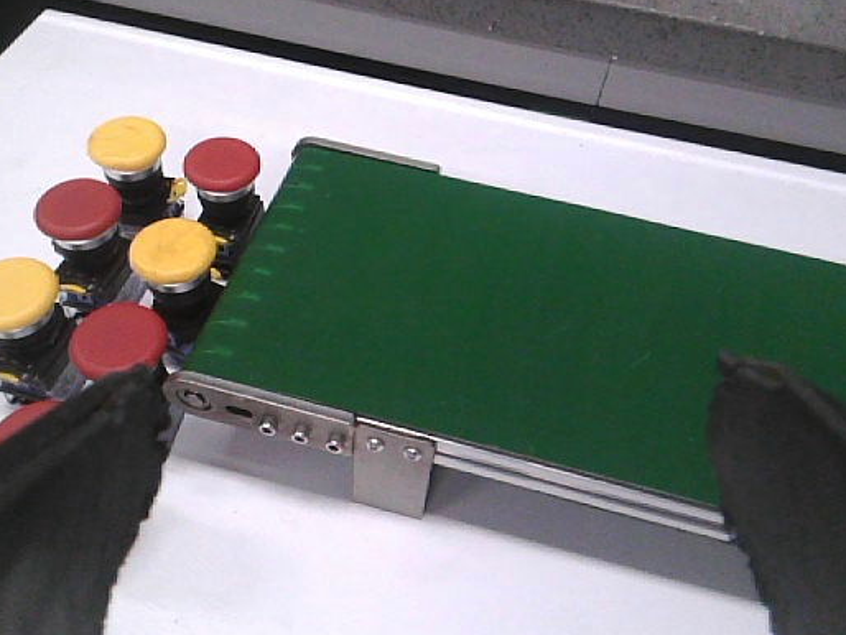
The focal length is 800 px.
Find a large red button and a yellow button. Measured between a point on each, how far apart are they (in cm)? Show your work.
Large red button: pixel (78, 211), depth ~ 37.5 cm
Yellow button: pixel (12, 293), depth ~ 34.2 cm
Difference in the image plane ~ 3.8 cm
Depth difference = 37.5 - 34.2 = 3.3 cm
Straight-line distance = sqrt(difference in the image plane**2 + depth difference**2) = sqrt(3.8**2 + 3.3**2) = 5.0 cm
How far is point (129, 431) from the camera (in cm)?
9.1
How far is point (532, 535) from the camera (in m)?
0.372
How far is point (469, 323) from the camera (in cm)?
36.3
